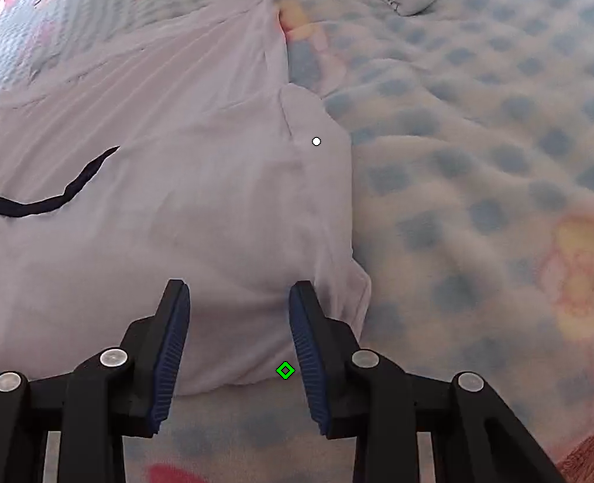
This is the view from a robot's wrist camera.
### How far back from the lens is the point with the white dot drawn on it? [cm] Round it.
About 15 centimetres

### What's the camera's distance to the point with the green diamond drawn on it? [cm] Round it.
About 13 centimetres

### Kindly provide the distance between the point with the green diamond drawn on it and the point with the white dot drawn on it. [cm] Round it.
About 9 centimetres

